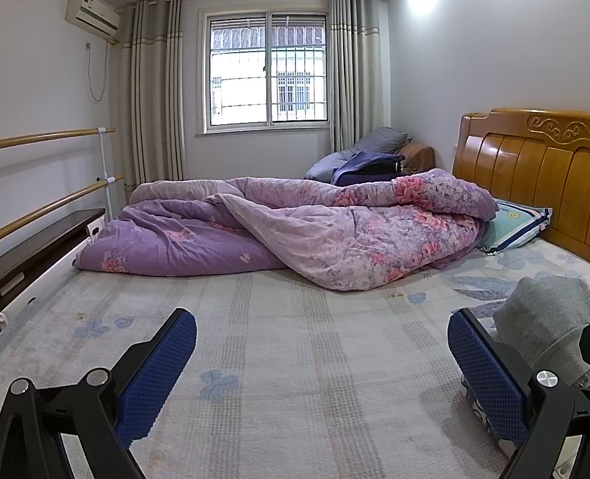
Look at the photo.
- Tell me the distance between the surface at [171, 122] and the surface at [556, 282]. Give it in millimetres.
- around 3496mm
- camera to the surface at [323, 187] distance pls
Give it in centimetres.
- around 143.5cm
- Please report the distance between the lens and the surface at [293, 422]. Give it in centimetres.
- around 49.8cm
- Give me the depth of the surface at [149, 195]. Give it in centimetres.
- around 157.6cm
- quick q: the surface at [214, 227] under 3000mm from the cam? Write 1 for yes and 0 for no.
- 1
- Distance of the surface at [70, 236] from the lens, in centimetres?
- around 190.1cm
